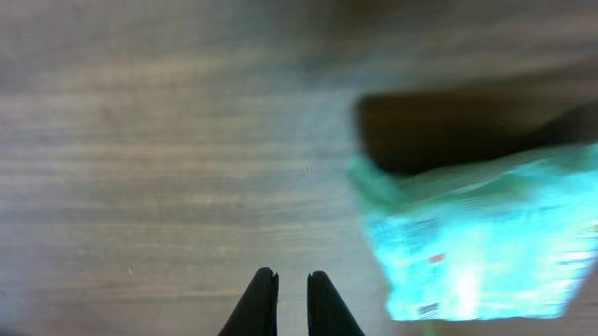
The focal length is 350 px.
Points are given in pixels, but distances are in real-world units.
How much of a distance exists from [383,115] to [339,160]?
0.026 m

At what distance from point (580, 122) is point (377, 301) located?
15.2cm

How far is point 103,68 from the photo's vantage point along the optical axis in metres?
0.115

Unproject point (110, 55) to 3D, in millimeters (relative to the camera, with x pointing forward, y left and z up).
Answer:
(111, 61, 36)

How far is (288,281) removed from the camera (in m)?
0.212

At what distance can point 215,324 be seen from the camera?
0.291 m

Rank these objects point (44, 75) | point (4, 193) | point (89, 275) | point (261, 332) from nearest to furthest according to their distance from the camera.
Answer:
point (261, 332), point (44, 75), point (4, 193), point (89, 275)

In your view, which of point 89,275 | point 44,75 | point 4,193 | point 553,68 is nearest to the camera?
point 553,68

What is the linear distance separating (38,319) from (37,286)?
11.1 cm

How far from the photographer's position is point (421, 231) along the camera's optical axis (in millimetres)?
114

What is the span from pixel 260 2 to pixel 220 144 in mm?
59

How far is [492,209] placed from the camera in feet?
0.343

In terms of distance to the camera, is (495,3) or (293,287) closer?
(495,3)

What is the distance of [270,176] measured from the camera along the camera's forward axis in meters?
0.142

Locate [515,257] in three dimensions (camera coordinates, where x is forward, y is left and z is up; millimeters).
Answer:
(118, -75, -31)

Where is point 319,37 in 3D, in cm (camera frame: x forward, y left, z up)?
(9.6, -0.6, 3.7)

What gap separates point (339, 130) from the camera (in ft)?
0.394

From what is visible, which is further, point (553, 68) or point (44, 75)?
point (44, 75)

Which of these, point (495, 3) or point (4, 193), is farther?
point (4, 193)

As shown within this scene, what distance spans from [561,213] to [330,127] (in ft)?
0.250

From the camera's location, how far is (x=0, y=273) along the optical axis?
10.90 inches

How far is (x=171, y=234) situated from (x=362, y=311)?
0.132 metres

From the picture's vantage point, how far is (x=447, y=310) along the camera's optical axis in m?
0.147
